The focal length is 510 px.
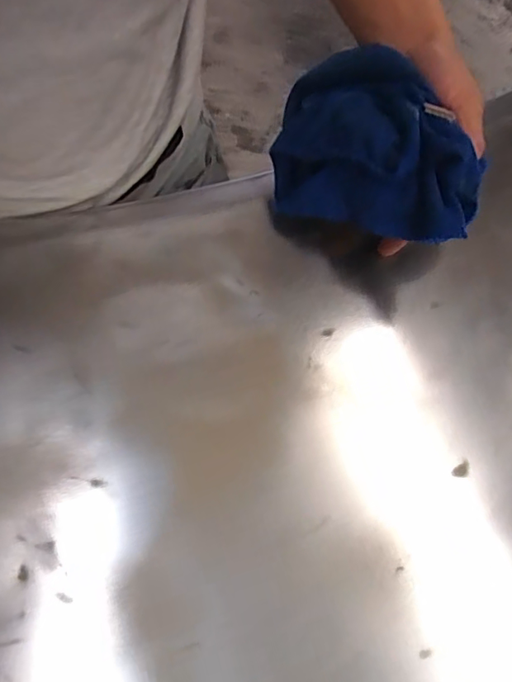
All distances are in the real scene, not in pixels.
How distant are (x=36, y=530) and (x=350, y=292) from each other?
0.281 metres

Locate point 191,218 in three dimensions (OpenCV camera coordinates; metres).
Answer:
(-0.053, -0.099, 0.415)

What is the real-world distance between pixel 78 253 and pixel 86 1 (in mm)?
171

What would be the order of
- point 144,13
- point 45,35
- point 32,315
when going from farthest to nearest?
1. point 32,315
2. point 144,13
3. point 45,35

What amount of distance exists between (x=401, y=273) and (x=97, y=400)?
0.255m

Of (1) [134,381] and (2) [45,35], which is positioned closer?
(2) [45,35]

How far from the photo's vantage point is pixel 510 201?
0.427 m

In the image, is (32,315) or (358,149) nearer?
(358,149)

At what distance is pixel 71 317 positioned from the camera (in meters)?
0.392

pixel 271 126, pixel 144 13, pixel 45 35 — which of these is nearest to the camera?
pixel 45 35

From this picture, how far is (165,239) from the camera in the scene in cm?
40.7

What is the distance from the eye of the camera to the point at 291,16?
1.635 meters

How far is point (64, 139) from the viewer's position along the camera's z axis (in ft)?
1.228

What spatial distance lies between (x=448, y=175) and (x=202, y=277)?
0.188 metres

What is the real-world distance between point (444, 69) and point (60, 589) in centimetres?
43.7

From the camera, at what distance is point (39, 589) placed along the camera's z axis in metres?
0.336

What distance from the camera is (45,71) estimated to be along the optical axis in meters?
0.323

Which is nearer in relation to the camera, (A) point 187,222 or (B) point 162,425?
(B) point 162,425

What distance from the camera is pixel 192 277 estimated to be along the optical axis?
39.7 cm

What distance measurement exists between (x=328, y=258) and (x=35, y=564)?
0.303m

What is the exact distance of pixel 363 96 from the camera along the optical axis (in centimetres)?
35.7

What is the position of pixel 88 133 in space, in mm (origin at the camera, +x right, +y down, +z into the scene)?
(-126, -156, 385)

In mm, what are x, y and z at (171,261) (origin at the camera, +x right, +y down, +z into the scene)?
(-66, -62, 401)
